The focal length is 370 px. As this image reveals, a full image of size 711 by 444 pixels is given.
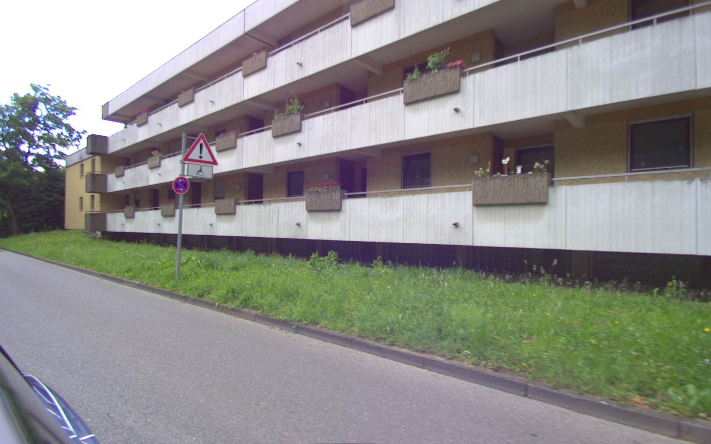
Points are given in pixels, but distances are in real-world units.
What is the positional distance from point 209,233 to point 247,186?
2.86 m

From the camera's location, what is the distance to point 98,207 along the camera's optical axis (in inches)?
1094

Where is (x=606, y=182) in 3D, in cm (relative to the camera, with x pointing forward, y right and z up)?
(817, 567, 82)

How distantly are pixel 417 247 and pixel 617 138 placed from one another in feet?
18.9

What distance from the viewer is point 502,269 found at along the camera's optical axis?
9.76 meters

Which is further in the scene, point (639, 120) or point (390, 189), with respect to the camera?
point (390, 189)

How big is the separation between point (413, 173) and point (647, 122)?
649cm

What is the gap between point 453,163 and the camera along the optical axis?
10.6 m

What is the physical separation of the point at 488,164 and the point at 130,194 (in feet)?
87.8

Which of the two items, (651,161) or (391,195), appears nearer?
(651,161)

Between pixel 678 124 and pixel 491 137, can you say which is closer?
pixel 678 124

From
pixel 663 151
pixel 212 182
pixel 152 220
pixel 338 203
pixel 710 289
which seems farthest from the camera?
pixel 152 220

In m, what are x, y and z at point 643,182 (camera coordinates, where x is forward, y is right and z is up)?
(6.56, 5.21, 0.67)

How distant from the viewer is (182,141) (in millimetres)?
22185

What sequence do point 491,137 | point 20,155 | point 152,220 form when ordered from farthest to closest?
point 20,155 → point 152,220 → point 491,137

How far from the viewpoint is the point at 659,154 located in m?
7.69

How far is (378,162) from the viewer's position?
40.5 ft

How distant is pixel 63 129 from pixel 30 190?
7.21m

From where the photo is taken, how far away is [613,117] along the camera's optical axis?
8140mm

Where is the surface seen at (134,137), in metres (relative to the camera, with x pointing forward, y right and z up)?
(23.29, -13.61, 5.13)

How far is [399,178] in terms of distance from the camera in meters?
11.8

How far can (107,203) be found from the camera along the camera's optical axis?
27748mm

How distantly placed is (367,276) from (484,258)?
12.7ft
